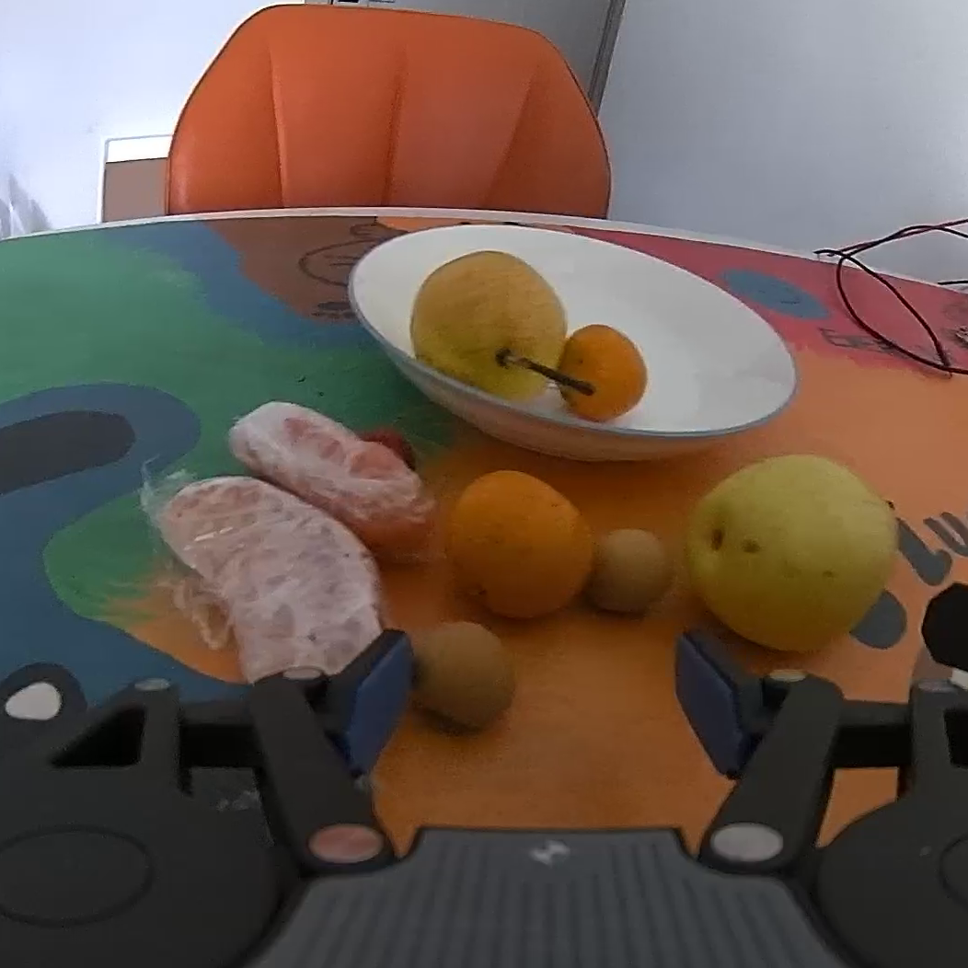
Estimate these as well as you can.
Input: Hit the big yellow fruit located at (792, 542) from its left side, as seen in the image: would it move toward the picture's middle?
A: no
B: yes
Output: A
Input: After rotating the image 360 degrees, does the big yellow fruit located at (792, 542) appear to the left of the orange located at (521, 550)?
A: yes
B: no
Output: B
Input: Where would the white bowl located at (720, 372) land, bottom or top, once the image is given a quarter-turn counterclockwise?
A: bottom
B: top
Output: B
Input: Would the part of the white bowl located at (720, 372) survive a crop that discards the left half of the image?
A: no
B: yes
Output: B
